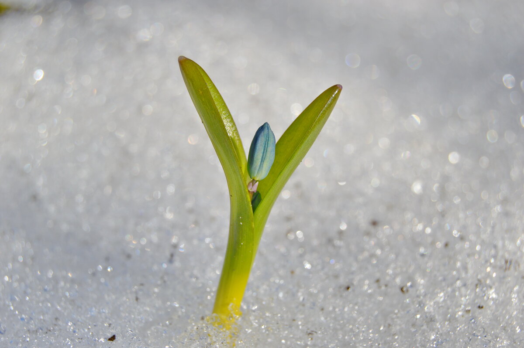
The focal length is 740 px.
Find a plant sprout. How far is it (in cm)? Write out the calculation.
Position in the image: (249, 175)
Edge pixels: (228, 329), (264, 123)
Apparent size = sqrt((264 - 228)^2 + (329 - 123)^2) = 209 px
Physical size ≈ 4.4 cm
Distance from the camera = focal length * physical size / apparent size = 740 * 4.4 / 209 = 15.6 cm
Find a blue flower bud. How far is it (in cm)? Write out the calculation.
Position in the image: (261, 152)
Edge pixels: (256, 180), (267, 122)
Apparent size = sqrt((267 - 256)^2 + (180 - 122)^2) = 59 px
Physical size ≈ 1.2 cm
Distance from the camera = focal length * physical size / apparent size = 740 * 1.2 / 59 = 15.1 cm
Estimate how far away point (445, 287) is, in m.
0.194
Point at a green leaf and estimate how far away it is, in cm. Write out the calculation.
Position in the image: (235, 184)
Edge pixels: (194, 63), (236, 309)
Apparent size = sqrt((236 - 194)^2 + (309 - 63)^2) = 250 px
Physical size ≈ 5.3 cm
Distance from the camera = focal length * physical size / apparent size = 740 * 5.3 / 250 = 15.7 cm
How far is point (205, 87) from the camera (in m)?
0.151
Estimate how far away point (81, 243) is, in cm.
20.4
